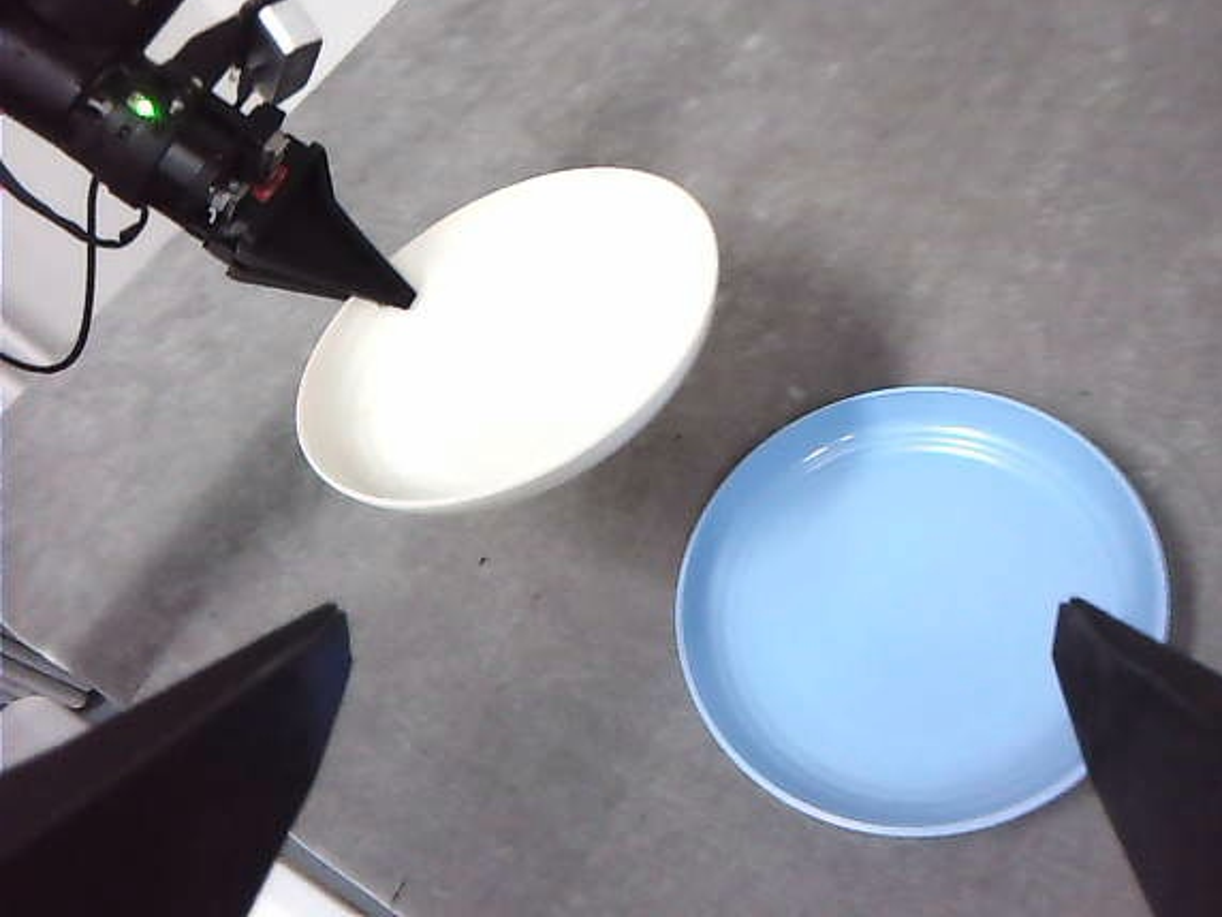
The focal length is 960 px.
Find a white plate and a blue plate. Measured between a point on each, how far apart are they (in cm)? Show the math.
White plate: at (513, 338), depth ≈ 44.8 cm
Blue plate: at (923, 605), depth ≈ 40.9 cm
Difference across the image ≈ 21.6 cm
Depth difference = 44.8 - 40.9 = 3.9 cm
Straight-line distance = sqrt(difference across the image^2 + depth difference^2) = sqrt(21.6^2 + 3.9^2) = 21.9 cm
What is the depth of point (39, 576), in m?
0.608
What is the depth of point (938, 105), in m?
0.598
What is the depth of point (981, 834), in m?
0.358
